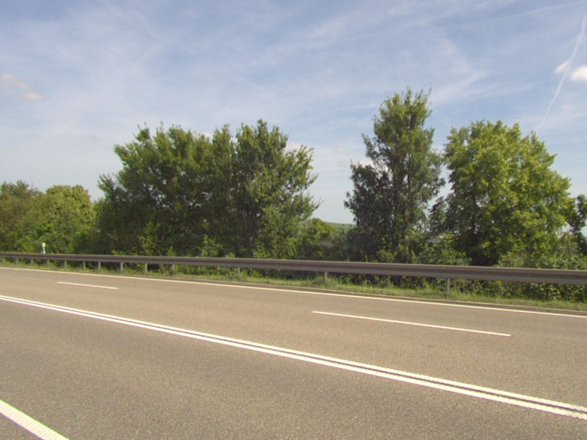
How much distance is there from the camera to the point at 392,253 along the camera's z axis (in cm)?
1667

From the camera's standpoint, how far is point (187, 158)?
25699 mm

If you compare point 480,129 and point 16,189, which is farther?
point 16,189

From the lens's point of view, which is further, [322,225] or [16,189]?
[16,189]

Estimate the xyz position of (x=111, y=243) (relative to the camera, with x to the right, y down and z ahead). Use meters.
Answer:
(-9.74, 1.22, 27.35)

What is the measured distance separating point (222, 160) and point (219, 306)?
45.3ft

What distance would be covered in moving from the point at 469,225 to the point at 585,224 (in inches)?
131

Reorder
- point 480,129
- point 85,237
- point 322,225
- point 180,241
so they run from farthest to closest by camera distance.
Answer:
1. point 85,237
2. point 180,241
3. point 322,225
4. point 480,129

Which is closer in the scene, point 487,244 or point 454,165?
point 487,244

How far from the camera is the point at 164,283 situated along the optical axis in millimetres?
18961

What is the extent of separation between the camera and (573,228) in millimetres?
14372

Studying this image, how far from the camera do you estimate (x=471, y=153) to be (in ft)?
56.3

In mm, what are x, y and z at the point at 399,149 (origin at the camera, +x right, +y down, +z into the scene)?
(3719, -2407, 17469)

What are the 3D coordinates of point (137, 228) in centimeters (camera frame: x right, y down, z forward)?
(-812, 43, 2652)

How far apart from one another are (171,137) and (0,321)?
1727 cm

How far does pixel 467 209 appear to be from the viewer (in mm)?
16316

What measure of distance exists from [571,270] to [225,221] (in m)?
16.2

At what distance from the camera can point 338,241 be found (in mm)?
17546

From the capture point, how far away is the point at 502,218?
15445mm

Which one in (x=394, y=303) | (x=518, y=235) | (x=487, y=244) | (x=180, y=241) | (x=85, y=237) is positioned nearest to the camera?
(x=394, y=303)

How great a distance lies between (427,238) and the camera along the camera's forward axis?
1665 cm

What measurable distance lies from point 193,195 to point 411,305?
51.7 ft

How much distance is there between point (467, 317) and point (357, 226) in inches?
334
